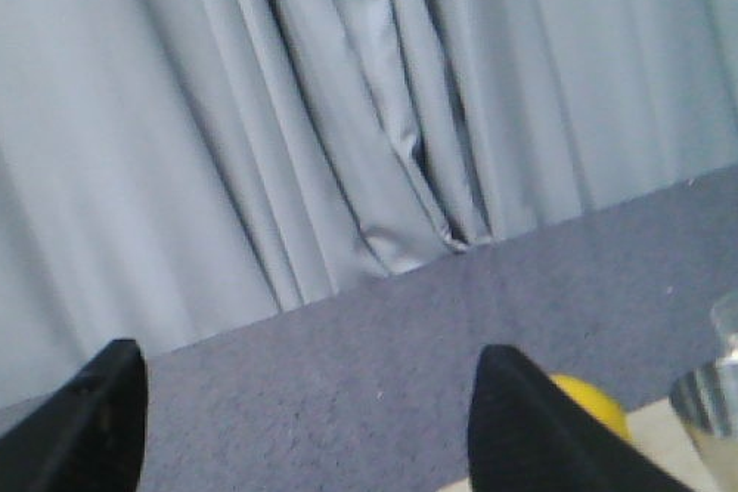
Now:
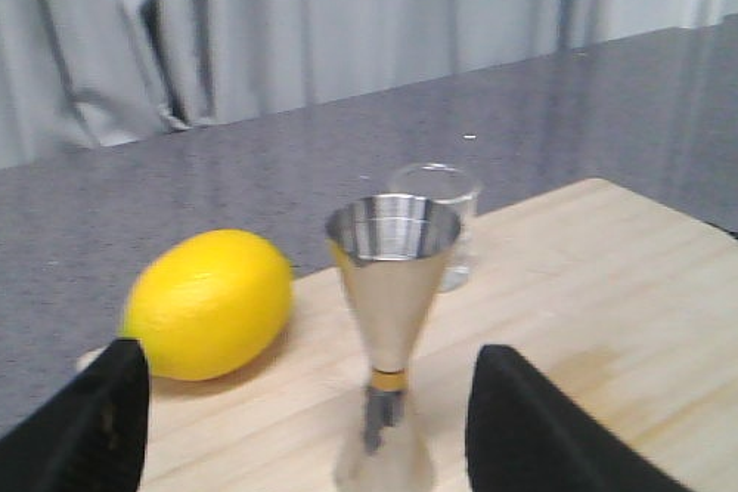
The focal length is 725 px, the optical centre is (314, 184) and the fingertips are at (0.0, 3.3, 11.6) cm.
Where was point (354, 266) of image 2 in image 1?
[705, 434]
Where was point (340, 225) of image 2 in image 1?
[682, 394]
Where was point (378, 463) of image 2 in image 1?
out of view
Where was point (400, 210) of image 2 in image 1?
out of view
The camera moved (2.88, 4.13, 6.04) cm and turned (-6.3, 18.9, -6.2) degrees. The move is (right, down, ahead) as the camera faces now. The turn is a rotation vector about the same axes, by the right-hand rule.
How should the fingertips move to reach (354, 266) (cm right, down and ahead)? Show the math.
Same point in image 1: (705, 434)
Lens distortion: small
With the camera's turn undone = (705, 434) rotated by (6.3, -18.9, 6.2) degrees = (407, 350)
Parallax in y = 350 - 266 = 84 px
Pixels from centre = 350 - 184 = 166 px
Depth = (focal length * move down - pixels from centre * move ahead) / parallax = (725 * 4.13 - 166 * 6.04) / 84 = (2994.25 - 1002.64) / 84 = 1991.61 / 84 = 23.7 cm
Right of the camera = (x - centre x) * depth / focal length = (354 - 314) * 23.7 / 725 = 1.3 cm
Down from the camera = (y - centre y) * depth / focal length = (266 - 184) * 23.7 / 725 = 2.7 cm
From the fingertips = (right, down, depth) - fingertips = (1.3, 2.7, 23.7) - (0.0, 3.3, 11.6) = (1.3, -0.6, 12.1) cm
Would the fingertips close on that exact spot? no
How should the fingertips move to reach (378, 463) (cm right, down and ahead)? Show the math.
Same point in image 1: out of view, so can't triangulate
Estimated depth: about 28.5 cm
Right of the camera: about 2.5 cm
Down from the camera: about 10.8 cm
From the fingertips = (right, down, depth) - fingertips = (2.5, 10.8, 28.5) - (0.0, 3.3, 11.6) = (2.5, 7.5, 16.9) cm
Would the fingertips close on that exact spot? no
